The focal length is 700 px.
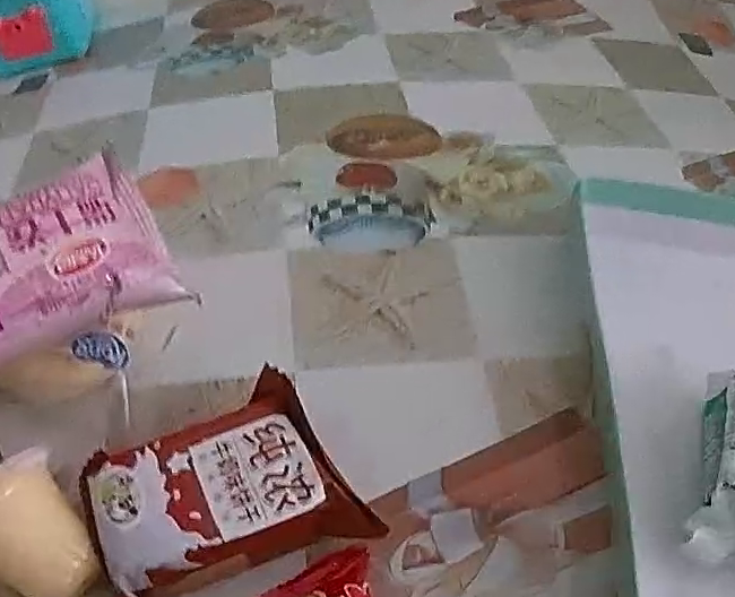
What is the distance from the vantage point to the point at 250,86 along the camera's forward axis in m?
0.369

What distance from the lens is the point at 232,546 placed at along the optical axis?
0.177m

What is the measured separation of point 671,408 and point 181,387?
0.175 metres

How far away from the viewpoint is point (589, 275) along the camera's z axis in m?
0.237

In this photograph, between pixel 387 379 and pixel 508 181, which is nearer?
pixel 387 379

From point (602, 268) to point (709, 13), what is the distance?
12.63 inches

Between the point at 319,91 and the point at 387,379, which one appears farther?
the point at 319,91

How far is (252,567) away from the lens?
191 mm

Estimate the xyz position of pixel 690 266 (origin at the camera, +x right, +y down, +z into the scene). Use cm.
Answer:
(13.9, -2.1, 27.9)

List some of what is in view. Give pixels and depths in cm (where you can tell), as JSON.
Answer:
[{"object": "jelly cup", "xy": [16, 535], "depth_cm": 16.7}, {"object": "desk", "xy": [389, 309], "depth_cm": 26.1}, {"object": "tray", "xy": [628, 464]}, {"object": "milk biscuit pack", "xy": [219, 501], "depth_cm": 18.3}, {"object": "bread packet", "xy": [5, 286], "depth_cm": 17.7}]

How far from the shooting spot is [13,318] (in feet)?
0.583

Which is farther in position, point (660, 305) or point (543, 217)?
point (543, 217)

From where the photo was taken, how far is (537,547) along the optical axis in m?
0.200

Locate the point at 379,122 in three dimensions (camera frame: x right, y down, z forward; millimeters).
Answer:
(8, -89, 342)

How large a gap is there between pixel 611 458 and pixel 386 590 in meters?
0.082

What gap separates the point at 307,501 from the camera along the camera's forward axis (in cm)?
18.4

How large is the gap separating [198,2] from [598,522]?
0.414m

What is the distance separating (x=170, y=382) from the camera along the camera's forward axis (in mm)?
239
